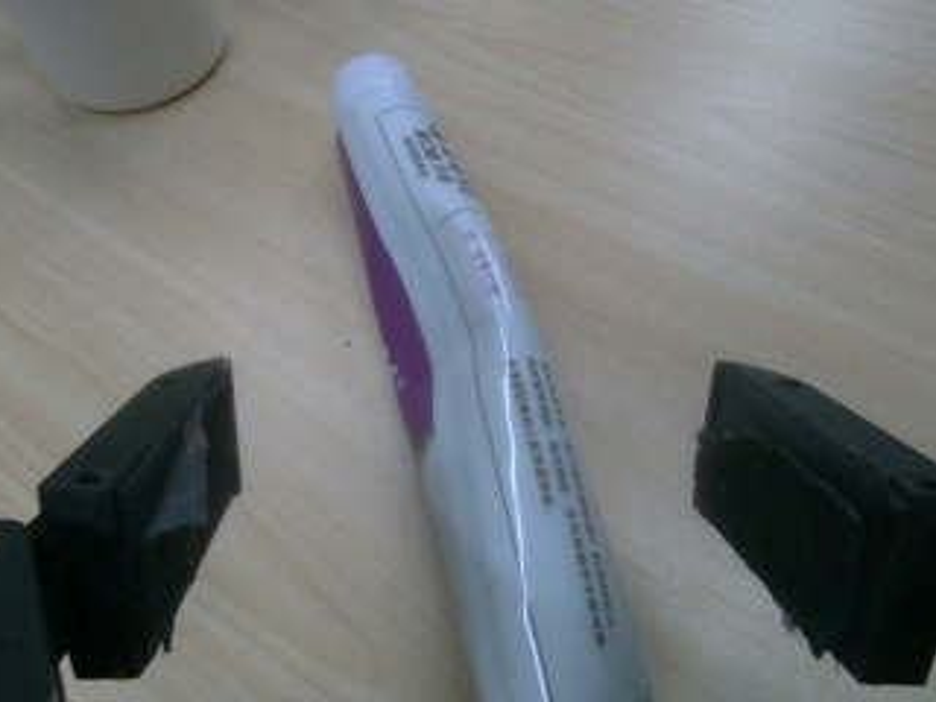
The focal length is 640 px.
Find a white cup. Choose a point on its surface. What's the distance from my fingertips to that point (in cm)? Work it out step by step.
Where the fingertips would meet: at (458, 387), depth ≈ 11.2 cm
White cup: at (124, 48), depth ≈ 21.5 cm
Ahead = object depth - fingertip depth = 21.5 - 11.2 = 10.3 cm
Right of the fingertips ≈ -10.5 cm
Down from the fingertips ≈ -10.9 cm
Total distance = √(ahead² + right² + down²) = √(10.3² + (-10.5)² + (-10.9)²) = 18.3 cm
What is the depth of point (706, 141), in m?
0.196
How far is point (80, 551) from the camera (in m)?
0.061
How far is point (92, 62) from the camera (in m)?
0.217
